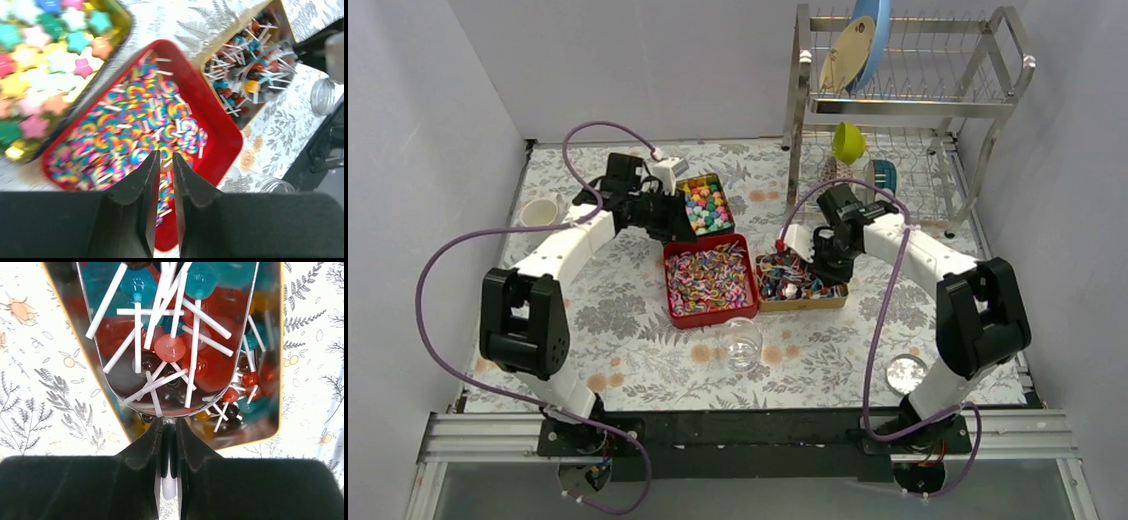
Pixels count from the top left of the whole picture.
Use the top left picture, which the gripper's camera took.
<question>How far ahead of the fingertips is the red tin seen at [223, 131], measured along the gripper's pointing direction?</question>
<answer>11.6 cm</answer>
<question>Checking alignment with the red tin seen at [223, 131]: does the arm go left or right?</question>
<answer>Right</answer>
